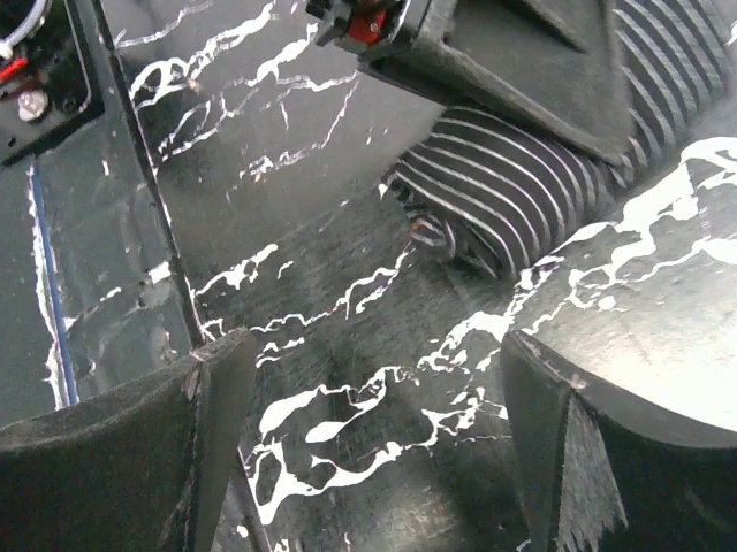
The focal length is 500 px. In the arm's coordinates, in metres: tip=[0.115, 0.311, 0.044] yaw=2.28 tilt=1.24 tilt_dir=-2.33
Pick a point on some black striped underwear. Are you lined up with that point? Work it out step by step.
Black striped underwear: pixel (498, 190)
Going straight down, the gripper lands at: (410, 362)
Error right in the picture ≈ 0.040 m
Error up in the picture ≈ 0.041 m
Picture right, in the arm's axes = (cos(yaw), sin(yaw)) = (cos(2.28), sin(2.28)) = (-0.651, 0.759)
Picture up, in the arm's axes = (-sin(yaw), cos(yaw)) = (-0.759, -0.651)
Move = error right · picture right + error up · picture up = 0.040 · (-0.651, 0.759) + 0.041 · (-0.759, -0.651) = (-0.057, 0.004) m
Goal = tip + move = (0.115, 0.311) + (-0.057, 0.004) = (0.058, 0.315) m
Length of the move = √((-0.057)² + 0.004²) = 0.057 m
Lined up (within 0.02 m)? 0.057 ≥ 0.02, so no
